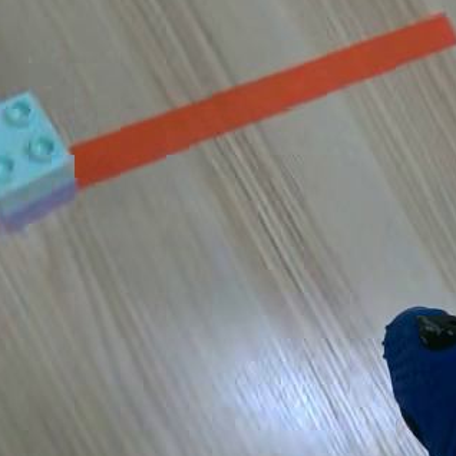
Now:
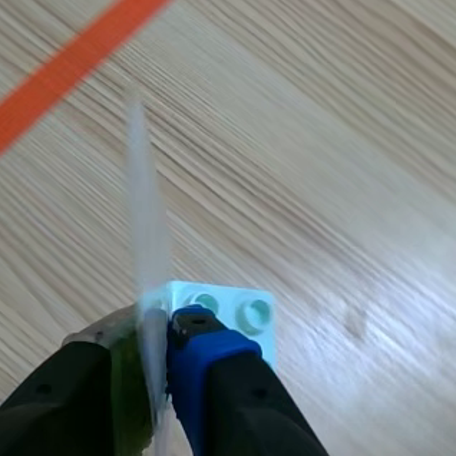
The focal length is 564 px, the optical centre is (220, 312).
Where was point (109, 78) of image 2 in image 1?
[248, 143]
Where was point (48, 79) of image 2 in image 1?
[191, 119]
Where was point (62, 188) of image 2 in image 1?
[164, 231]
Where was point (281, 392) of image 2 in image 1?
on the gripper
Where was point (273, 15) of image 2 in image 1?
[417, 146]
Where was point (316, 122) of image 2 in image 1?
[417, 265]
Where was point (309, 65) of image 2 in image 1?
[431, 208]
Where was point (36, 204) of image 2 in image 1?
[134, 236]
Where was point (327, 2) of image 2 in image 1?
out of view
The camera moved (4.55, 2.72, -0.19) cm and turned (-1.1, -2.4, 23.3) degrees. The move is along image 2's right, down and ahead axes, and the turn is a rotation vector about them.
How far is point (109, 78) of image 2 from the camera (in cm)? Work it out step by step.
In image 1: (248, 143)
Lens distortion: small
With the camera's turn undone = (248, 143) rotated by (1.1, 2.4, -23.3) degrees = (199, 129)
Parallax in x = 199 - 109 = 90 px
Pixels from centre = 199 - 220 = -21 px
Depth = (focal length * move right - pixels from centre * move ahead) / parallax = (564 * 4.55 - (-21) * (-0.19)) / 90 = (2566.2 - 3.99) / 90 = 2562.21 / 90 = 28.5 cm
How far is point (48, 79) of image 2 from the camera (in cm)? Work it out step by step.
In image 1: (191, 119)
Lens distortion: small
With the camera's turn undone = (191, 119) rotated by (1.1, 2.4, -23.3) degrees = (138, 131)
Parallax in x = 138 - 48 = 90 px
Pixels from centre = 138 - 220 = -82 px
Depth = (focal length * move right - pixels from centre * move ahead) / parallax = (564 * 4.55 - (-82) * (-0.19)) / 90 = (2566.2 - 15.58) / 90 = 2550.62 / 90 = 28.3 cm
